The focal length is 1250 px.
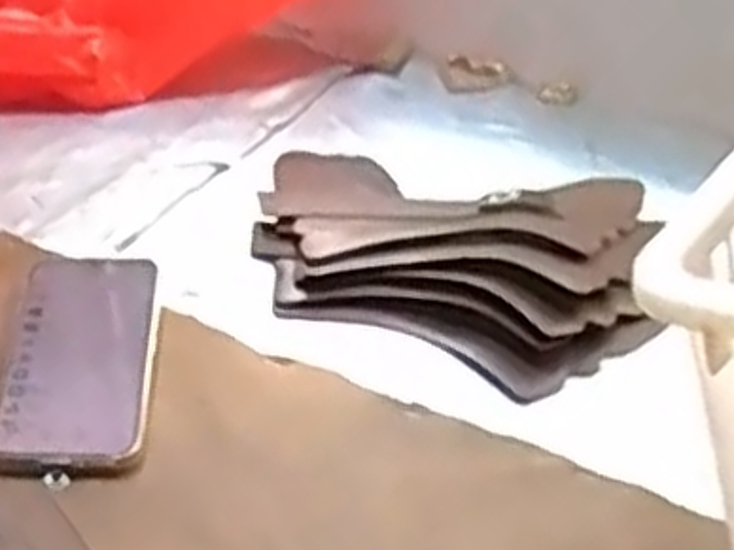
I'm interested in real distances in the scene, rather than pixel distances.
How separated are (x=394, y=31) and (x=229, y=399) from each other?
0.38 meters

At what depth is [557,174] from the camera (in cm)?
79.3

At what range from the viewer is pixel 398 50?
91.7cm

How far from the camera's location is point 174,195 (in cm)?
77.1

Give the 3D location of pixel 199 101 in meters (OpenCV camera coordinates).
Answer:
(-0.116, -0.120, 0.874)

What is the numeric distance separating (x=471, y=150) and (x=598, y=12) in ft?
0.42

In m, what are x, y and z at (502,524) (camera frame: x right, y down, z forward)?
(0.056, 0.108, 0.562)

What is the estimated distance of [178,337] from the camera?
652 millimetres

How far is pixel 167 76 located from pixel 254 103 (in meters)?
0.06

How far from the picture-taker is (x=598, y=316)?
2.206ft

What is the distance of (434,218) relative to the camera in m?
0.72

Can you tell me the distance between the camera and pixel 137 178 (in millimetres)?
784

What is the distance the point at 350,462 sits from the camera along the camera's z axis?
0.59m

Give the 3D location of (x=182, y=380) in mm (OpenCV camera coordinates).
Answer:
(-91, 53, 621)

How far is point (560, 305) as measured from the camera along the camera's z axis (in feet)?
2.19
